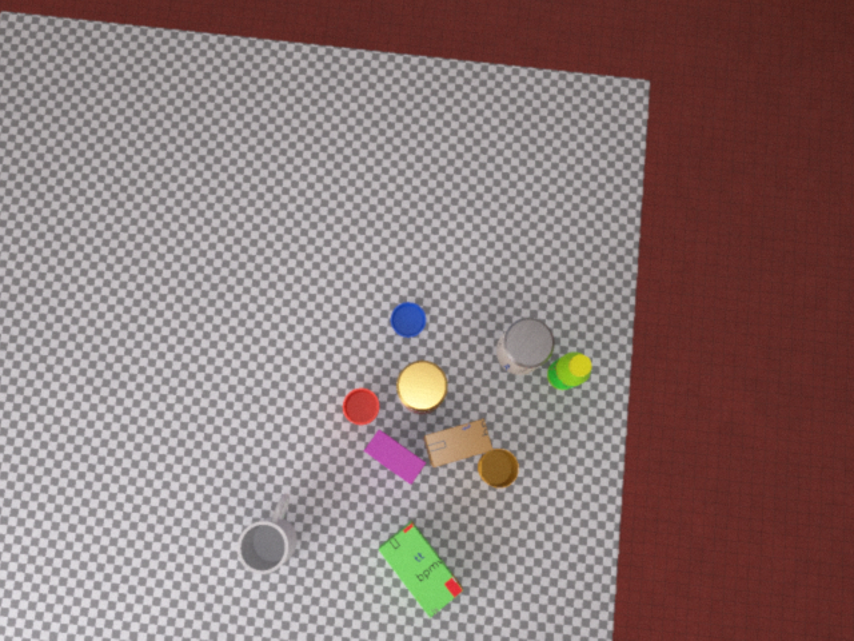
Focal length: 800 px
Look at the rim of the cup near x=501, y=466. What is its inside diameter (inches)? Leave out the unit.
2.1
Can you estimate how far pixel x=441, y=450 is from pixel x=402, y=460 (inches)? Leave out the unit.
3.1
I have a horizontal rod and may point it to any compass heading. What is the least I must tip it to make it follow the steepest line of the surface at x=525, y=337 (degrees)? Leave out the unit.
0
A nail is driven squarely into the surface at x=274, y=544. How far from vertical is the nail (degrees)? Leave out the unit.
0
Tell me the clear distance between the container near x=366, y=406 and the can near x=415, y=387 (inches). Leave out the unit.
1.2
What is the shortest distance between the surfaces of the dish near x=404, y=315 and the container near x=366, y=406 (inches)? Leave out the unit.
3.9
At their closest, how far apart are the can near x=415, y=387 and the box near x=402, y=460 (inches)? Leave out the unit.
1.9
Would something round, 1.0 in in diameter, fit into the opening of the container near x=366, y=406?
yes
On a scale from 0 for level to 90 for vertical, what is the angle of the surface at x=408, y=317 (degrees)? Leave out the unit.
0
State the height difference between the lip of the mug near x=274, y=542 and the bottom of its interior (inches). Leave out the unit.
3.5
